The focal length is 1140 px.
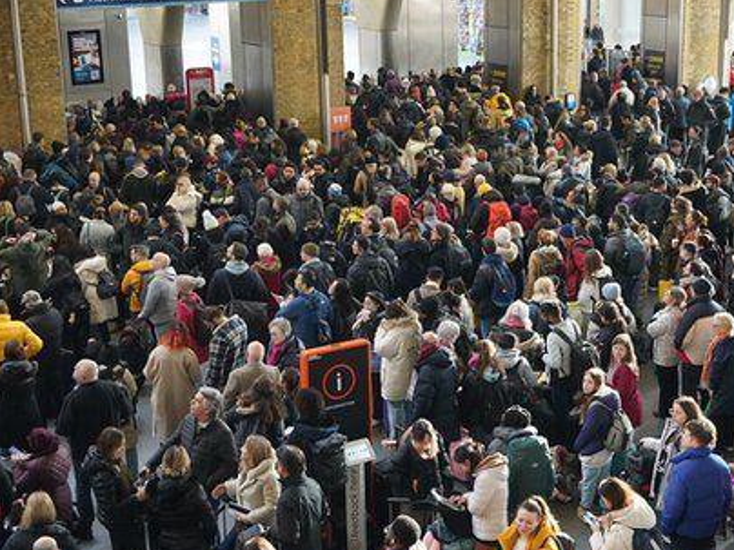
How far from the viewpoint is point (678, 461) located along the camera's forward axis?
6665 mm

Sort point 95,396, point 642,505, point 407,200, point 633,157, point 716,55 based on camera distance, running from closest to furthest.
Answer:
point 642,505 → point 95,396 → point 407,200 → point 633,157 → point 716,55

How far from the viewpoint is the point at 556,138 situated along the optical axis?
50.7ft

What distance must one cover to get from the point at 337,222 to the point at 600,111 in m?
9.73

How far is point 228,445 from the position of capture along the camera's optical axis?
7.32 metres

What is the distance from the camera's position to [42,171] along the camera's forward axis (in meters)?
14.0

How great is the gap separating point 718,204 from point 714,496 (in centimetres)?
673

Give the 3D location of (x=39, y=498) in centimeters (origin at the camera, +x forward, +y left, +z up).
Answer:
(624, 172, -117)

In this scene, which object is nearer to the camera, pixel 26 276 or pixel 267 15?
pixel 26 276

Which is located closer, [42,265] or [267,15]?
[42,265]

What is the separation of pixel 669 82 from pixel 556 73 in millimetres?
3541

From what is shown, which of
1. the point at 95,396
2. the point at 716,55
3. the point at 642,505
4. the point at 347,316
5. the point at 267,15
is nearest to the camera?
the point at 642,505

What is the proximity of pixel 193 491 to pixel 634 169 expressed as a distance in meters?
10.2

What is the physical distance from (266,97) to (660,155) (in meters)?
7.24

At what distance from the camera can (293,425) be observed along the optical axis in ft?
25.7

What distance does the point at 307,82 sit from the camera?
62.5ft

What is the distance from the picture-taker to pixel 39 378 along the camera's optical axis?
375 inches

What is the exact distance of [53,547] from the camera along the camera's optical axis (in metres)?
5.81

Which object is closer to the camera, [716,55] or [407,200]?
[407,200]

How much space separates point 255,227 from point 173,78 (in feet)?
51.2

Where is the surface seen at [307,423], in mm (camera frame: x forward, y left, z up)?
(7612, 379, -975)

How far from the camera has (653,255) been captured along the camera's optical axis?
38.5 ft

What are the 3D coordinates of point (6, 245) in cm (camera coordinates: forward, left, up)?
(1089, 335, 29)
